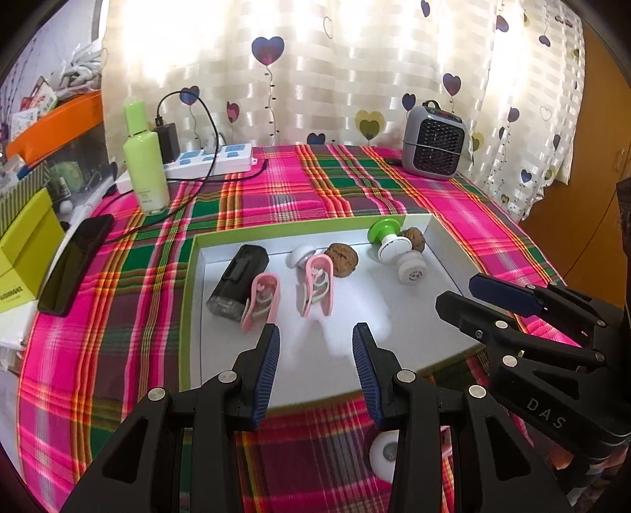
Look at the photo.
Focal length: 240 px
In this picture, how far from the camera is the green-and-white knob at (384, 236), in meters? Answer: The green-and-white knob at (384, 236) sits about 0.221 m away.
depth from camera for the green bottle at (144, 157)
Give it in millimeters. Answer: The camera is 213 mm from the green bottle at (144, 157).
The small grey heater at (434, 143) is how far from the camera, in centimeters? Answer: It's 34.0 cm away.
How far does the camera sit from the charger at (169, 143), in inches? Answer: Estimated at 11.9 in.
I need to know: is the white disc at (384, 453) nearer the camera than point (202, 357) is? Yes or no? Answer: Yes
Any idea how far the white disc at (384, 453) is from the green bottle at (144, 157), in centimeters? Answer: Straight line: 35.5 cm.
